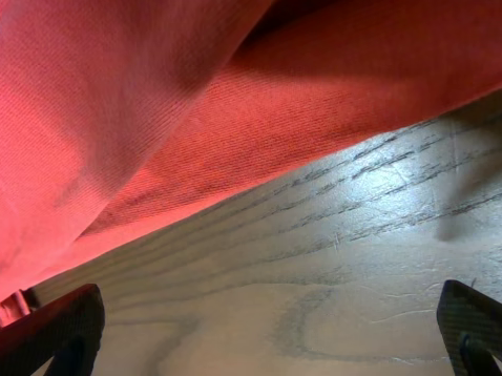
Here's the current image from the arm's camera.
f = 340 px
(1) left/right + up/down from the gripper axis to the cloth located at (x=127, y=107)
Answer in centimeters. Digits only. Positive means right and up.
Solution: -4.0, 5.1
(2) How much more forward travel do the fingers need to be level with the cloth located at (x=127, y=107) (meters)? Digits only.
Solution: 0.025
